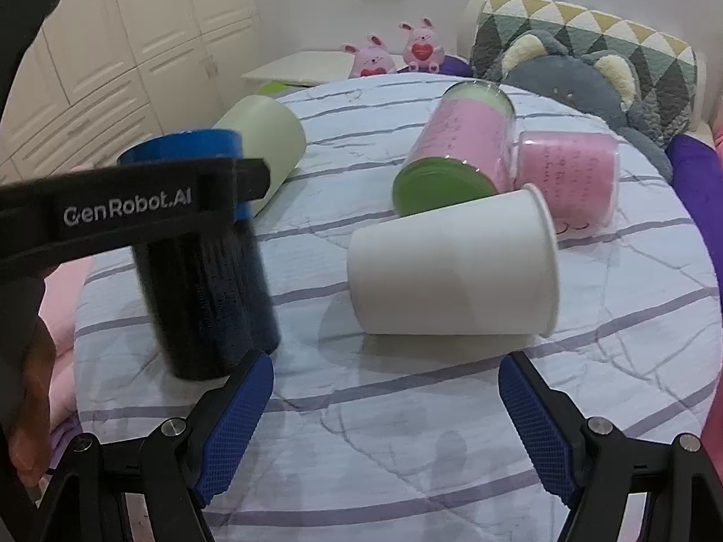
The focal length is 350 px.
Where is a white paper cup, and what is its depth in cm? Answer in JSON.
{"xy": [477, 266], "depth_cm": 13.3}
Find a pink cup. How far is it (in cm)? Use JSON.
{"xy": [573, 168], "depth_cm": 19.2}
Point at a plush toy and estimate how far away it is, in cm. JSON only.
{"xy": [424, 55], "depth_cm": 81.2}
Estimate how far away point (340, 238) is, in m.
0.234
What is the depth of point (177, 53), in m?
1.357
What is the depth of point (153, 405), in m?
0.156
